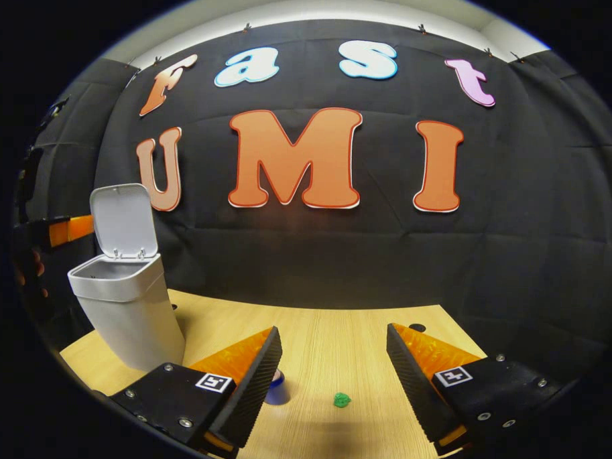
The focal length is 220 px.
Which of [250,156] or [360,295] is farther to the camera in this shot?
[360,295]

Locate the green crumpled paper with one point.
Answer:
(342, 400)

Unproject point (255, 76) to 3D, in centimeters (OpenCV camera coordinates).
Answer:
(-17.6, -54.8, 50.0)

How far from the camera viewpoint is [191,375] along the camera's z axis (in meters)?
0.064

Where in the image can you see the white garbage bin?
(127,308)

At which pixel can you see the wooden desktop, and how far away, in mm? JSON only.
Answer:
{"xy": [324, 335], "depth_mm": 526}

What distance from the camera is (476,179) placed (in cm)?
47.9

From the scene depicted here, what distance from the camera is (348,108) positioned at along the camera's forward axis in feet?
1.590

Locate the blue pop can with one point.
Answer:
(278, 387)

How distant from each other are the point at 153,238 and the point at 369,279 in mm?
605

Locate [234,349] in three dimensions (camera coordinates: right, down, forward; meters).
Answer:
(-0.045, 0.081, 0.105)

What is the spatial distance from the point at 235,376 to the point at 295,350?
18.39 inches

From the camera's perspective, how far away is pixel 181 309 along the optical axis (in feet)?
1.986

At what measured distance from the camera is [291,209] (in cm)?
57.0

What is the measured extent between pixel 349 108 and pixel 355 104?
0.078ft

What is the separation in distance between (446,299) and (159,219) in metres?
1.049

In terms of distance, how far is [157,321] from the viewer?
30.9 centimetres

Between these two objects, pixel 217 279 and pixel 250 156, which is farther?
pixel 217 279

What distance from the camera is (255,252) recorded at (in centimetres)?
62.0

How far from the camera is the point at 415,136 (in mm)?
478
